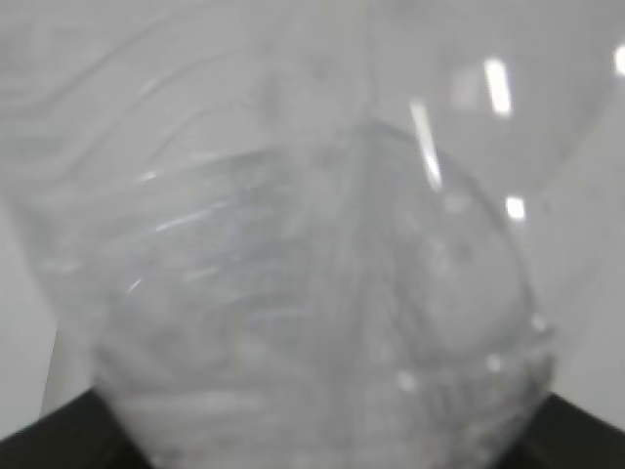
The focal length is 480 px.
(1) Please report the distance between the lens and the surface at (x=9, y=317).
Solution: 34.3 cm
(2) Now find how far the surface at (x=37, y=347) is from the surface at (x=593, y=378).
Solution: 38.1 cm
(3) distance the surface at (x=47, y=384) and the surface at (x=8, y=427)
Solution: 3.6 cm
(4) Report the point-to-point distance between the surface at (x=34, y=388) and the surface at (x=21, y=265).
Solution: 9.4 cm
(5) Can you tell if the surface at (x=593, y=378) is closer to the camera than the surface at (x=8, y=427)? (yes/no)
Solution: Yes
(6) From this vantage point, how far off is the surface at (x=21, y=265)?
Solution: 35.2 cm
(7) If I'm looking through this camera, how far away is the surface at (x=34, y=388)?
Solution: 36.1 cm
